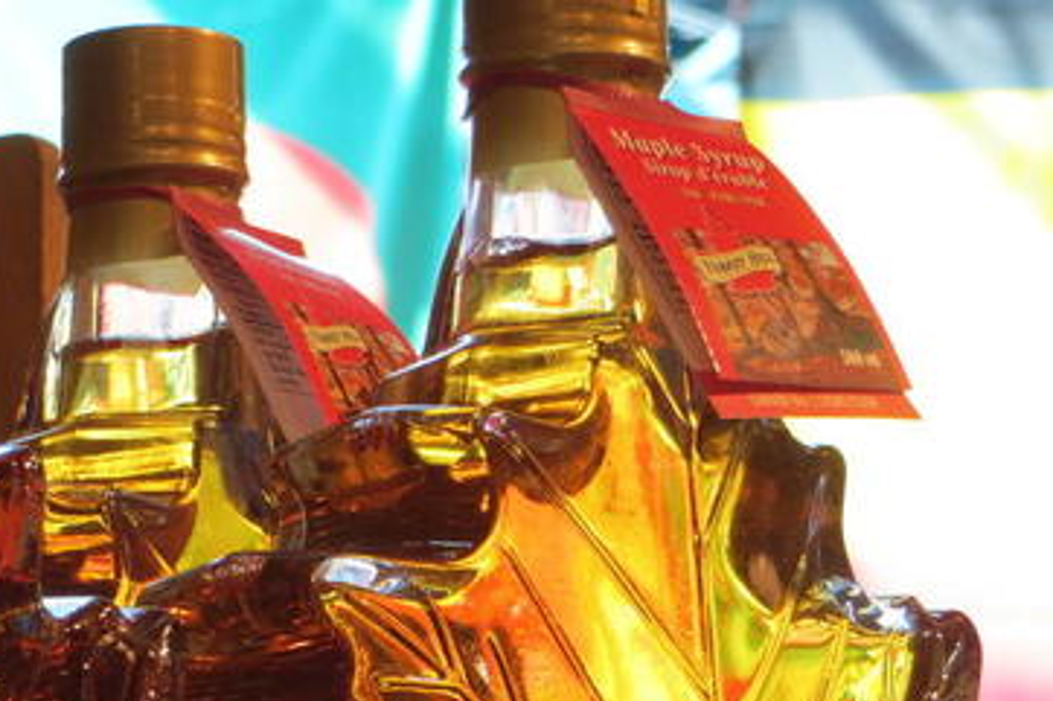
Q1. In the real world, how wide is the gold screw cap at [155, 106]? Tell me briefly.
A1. Just about 2.5 centimetres.

